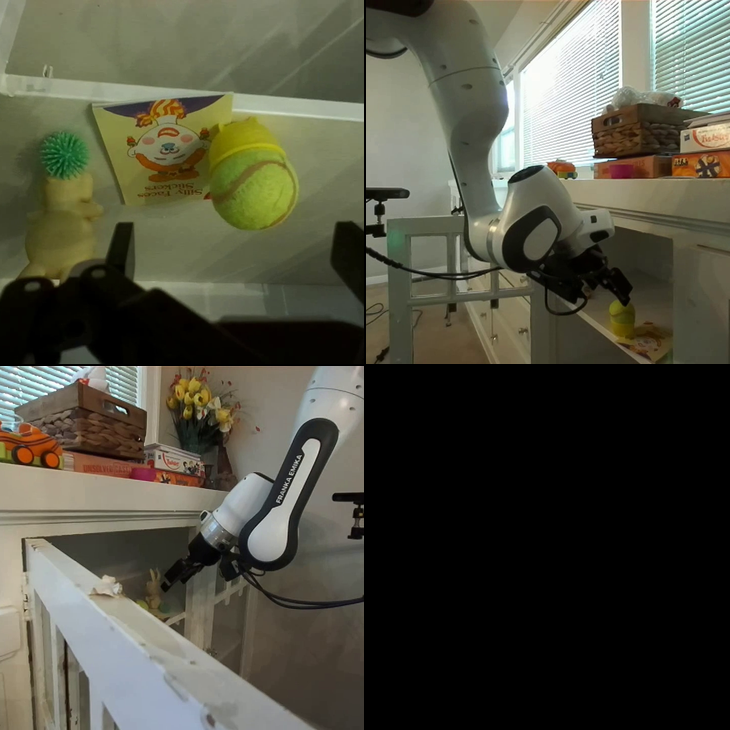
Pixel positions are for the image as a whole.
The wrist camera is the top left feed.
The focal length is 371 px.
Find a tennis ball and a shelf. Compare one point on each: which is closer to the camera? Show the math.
Tennis ball: pixel (255, 195), depth ≈ 24.9 cm
Shelf: pixel (326, 162), depth ≈ 34.2 cm
Compare the depths: 24.9 < 34.2
Closer: tennis ball
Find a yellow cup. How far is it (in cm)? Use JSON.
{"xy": [245, 139], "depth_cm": 26.6}
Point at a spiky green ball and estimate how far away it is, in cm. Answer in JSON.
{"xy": [64, 154], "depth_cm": 27.8}
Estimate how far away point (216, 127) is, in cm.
29.3
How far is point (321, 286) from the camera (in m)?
0.664
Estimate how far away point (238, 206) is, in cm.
25.5
